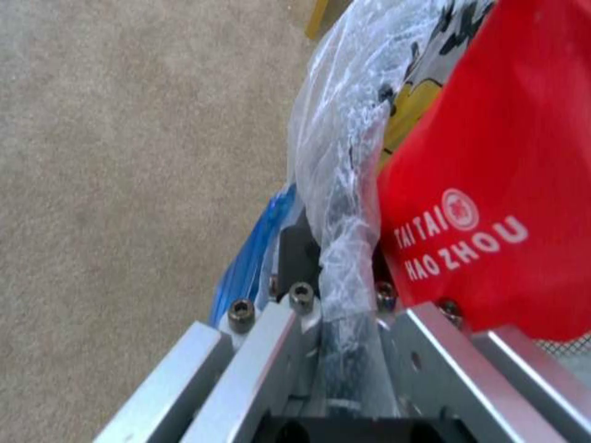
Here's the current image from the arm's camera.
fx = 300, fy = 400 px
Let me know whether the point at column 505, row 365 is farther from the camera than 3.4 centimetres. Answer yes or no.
Yes

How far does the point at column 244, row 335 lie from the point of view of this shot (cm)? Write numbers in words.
Ten centimetres

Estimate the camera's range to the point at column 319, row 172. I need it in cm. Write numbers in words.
Twelve centimetres

